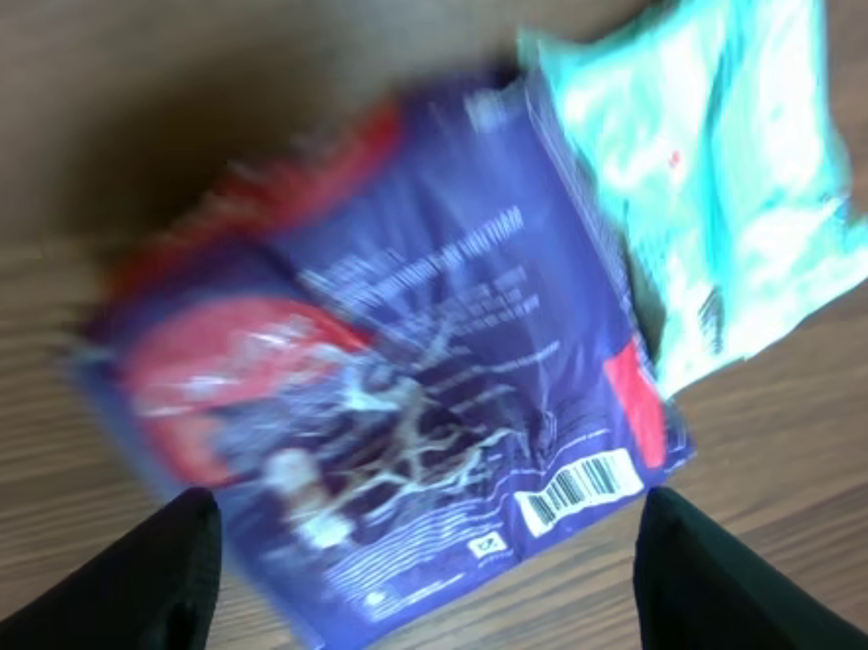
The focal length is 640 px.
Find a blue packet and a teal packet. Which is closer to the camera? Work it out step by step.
Blue packet: pixel (361, 359), depth: about 13.3 cm
Teal packet: pixel (692, 98), depth: about 15.6 cm
Depths: 13.3 < 15.6
Answer: blue packet
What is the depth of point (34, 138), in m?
0.16
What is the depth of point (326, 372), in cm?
13.3
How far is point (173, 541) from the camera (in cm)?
8.1
